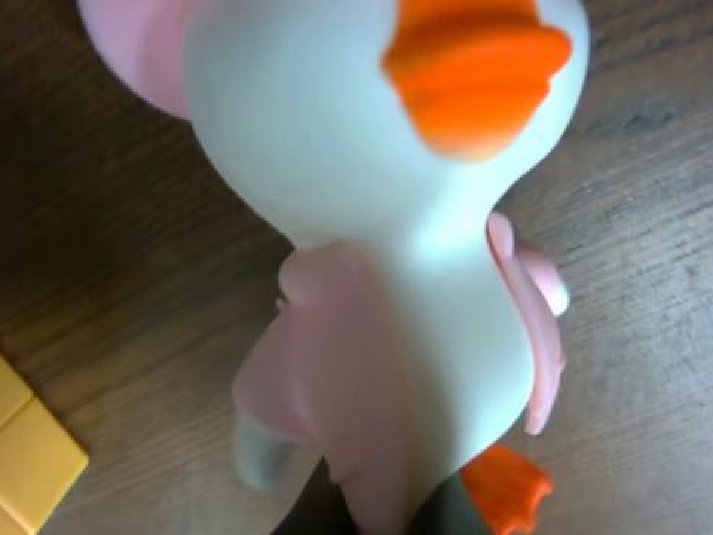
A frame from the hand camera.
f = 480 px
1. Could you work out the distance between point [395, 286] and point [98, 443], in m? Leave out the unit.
0.114
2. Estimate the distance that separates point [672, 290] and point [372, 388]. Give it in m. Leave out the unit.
0.084
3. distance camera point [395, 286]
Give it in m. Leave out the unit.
0.069
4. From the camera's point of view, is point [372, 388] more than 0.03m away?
Yes.
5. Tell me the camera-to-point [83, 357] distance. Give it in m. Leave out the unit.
0.126
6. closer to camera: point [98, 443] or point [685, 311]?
point [685, 311]
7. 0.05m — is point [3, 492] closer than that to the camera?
No.
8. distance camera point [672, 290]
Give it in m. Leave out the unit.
0.110
